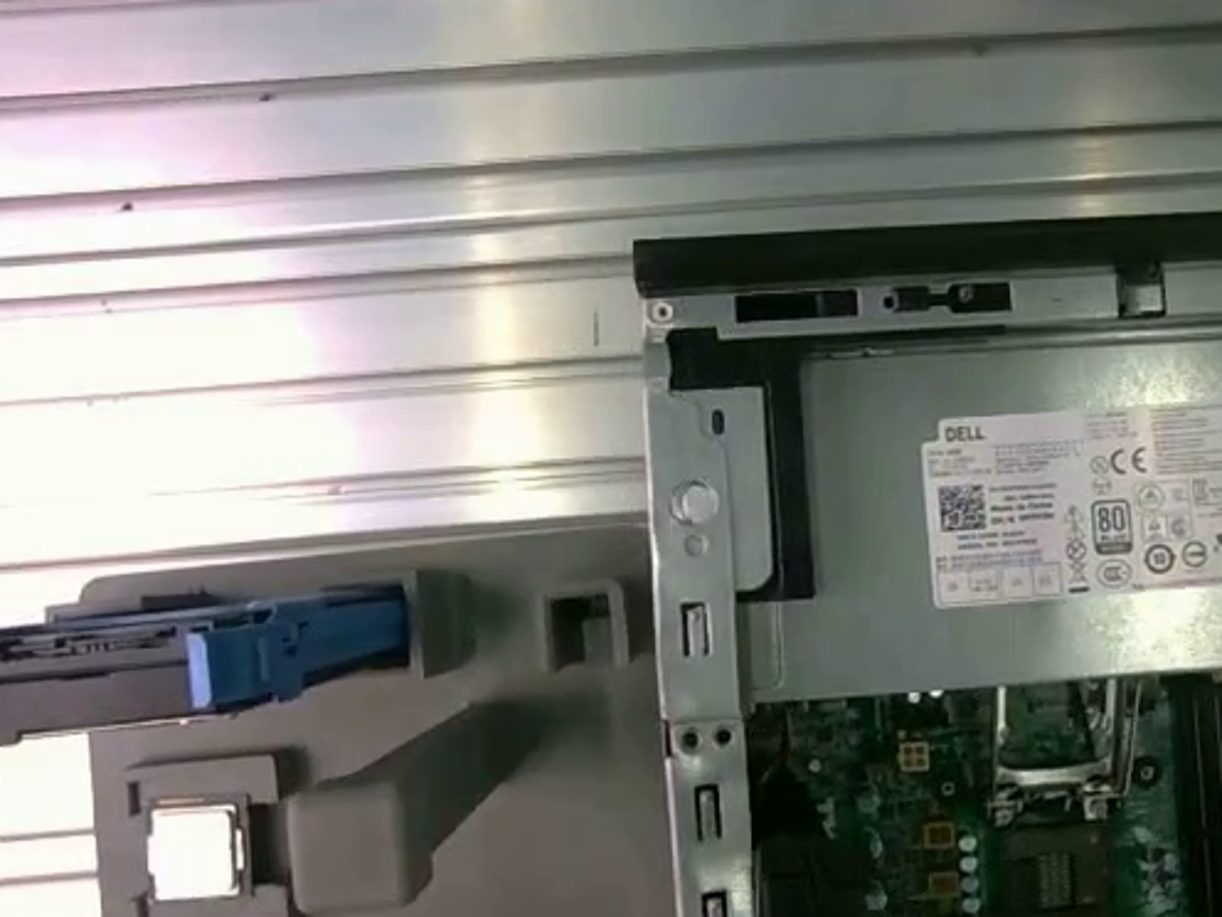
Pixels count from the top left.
Question: I'm about to grab the small square processor chip at (200, 854). How wide is it?
Answer: 3.5 cm

Question: Can you tell me which is farther away, the disk at (235, 647) or the small square processor chip at (200, 854)?
Answer: the small square processor chip

